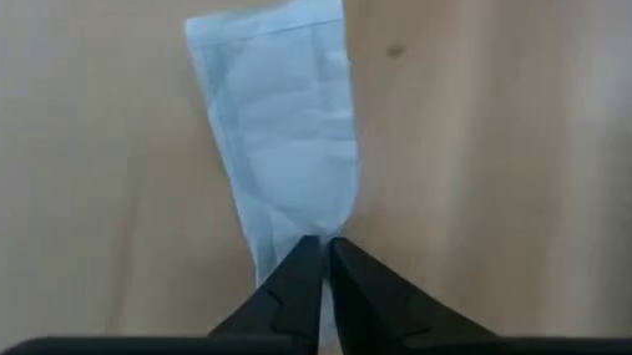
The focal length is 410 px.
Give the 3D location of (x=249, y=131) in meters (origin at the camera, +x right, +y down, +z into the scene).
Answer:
(-0.017, -0.012, 0.102)

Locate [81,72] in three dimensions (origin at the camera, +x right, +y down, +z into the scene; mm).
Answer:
(-55, -25, 91)

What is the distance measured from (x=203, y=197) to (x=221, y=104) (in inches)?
0.93

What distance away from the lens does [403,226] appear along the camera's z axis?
113mm

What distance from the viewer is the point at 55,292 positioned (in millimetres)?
89

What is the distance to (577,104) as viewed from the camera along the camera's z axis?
0.129 meters

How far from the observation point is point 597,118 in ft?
0.430

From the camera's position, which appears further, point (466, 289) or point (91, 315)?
point (466, 289)

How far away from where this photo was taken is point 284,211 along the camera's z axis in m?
0.105

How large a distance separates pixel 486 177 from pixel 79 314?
0.114 meters

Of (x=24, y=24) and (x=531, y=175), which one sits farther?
(x=531, y=175)

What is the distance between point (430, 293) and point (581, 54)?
8.7 cm

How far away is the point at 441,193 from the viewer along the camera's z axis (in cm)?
11.6

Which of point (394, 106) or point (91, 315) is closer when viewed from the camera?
point (91, 315)

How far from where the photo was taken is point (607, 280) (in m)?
0.132

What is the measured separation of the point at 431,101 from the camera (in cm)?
11.6

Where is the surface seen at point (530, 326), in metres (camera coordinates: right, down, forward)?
(0.064, 0.045, 0.125)

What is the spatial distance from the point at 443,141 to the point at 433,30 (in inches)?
1.22

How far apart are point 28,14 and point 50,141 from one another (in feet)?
0.096

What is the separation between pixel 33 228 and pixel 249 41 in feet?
0.222

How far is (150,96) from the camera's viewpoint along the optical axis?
9.5 cm
